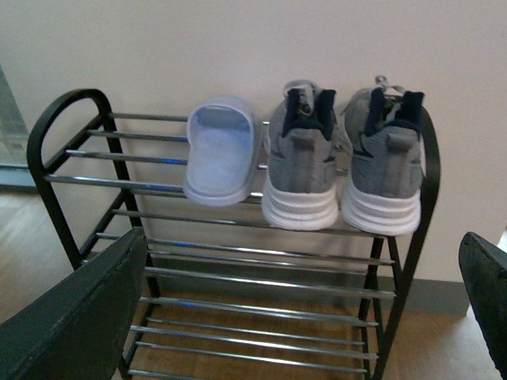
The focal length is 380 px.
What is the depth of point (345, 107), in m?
0.545
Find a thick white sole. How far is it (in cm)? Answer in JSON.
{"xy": [290, 211], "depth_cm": 37.7}
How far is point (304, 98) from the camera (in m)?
0.389
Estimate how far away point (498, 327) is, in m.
0.083
